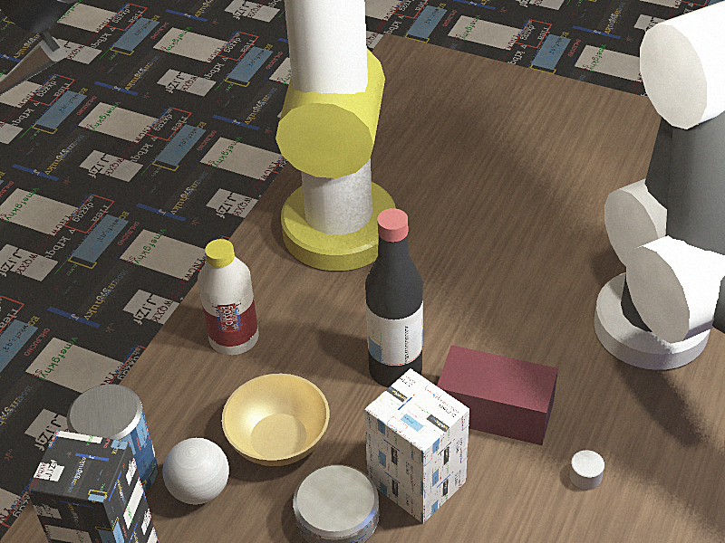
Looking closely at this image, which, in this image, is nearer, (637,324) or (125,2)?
(637,324)

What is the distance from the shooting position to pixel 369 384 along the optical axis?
4.405 ft

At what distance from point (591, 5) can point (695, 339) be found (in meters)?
2.075

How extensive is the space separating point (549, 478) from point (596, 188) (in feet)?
1.482

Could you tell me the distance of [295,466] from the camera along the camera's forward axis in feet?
4.167

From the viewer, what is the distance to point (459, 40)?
3.144 metres

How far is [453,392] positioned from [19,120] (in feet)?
6.605

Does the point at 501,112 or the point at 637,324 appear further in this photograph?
the point at 501,112

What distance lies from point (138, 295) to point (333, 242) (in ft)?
3.911

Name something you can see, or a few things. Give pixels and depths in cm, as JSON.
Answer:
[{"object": "box", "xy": [417, 444], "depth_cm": 113.2}, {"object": "can", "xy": [336, 505], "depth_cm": 119.5}]

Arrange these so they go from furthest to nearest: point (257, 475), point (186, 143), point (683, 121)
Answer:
point (186, 143) → point (257, 475) → point (683, 121)

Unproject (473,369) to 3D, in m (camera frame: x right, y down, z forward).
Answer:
(0.117, 0.104, 1.279)

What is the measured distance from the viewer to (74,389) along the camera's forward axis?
7.822 feet

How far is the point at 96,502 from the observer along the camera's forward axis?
40.46 inches

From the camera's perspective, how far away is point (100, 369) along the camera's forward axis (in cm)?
241.7

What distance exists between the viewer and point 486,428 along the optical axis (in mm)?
1287

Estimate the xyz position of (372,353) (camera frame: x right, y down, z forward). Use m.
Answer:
(0.011, 0.089, 1.313)

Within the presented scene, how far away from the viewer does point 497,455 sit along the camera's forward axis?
127.1 centimetres
